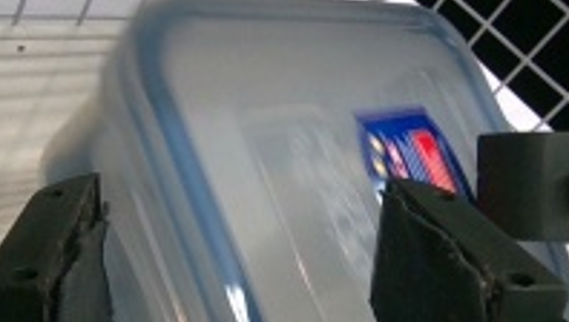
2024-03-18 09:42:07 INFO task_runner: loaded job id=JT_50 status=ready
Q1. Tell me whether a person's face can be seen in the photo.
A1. No, it can't.

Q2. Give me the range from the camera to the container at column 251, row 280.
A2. About 3.4 in

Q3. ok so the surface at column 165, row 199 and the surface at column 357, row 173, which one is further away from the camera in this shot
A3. The surface at column 357, row 173

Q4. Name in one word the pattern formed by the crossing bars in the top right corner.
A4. Grid

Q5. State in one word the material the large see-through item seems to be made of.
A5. Plastic

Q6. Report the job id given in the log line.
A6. The job id is JT_50.

